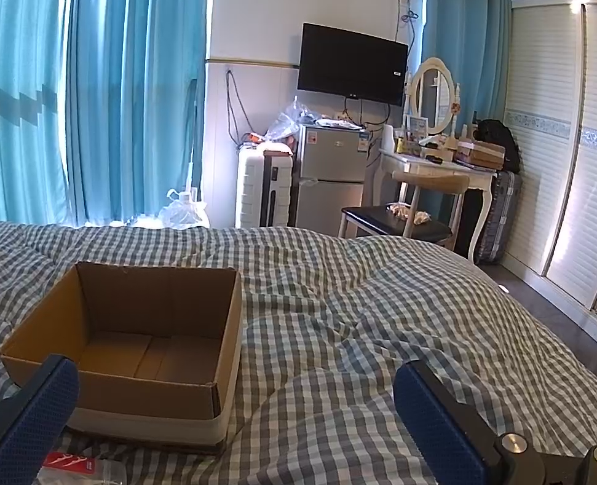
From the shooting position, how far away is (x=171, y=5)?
6.046 feet

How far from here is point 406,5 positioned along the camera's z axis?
2.101 meters

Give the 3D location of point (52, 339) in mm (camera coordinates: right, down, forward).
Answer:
(-265, 107, 340)

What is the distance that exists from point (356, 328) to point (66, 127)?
2109 mm

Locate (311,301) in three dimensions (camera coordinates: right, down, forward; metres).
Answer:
(0.021, 0.091, 0.580)

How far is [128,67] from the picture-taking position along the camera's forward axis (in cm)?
190.8

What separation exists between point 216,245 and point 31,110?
6.365 ft

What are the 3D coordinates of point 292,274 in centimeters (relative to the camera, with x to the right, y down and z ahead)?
(-0.9, 5.5, 64.9)

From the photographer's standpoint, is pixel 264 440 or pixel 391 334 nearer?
pixel 264 440

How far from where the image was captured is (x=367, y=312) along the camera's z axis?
56.1 centimetres

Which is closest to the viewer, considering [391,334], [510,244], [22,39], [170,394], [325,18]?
[170,394]

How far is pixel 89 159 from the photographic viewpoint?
1995 millimetres

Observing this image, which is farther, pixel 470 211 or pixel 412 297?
pixel 470 211

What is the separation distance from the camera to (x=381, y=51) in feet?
7.035

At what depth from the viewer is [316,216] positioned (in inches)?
84.50

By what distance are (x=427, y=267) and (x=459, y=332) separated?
22.2 cm

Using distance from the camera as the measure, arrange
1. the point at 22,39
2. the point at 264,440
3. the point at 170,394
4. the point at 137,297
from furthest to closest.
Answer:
the point at 22,39, the point at 137,297, the point at 264,440, the point at 170,394

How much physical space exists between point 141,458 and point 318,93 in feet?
7.626

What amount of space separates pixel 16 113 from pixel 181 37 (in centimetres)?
111.9

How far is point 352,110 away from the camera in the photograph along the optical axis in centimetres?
232.9

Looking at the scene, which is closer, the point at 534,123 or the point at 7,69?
the point at 7,69

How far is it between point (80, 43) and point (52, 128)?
1.825 ft

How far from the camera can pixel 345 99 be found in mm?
2304
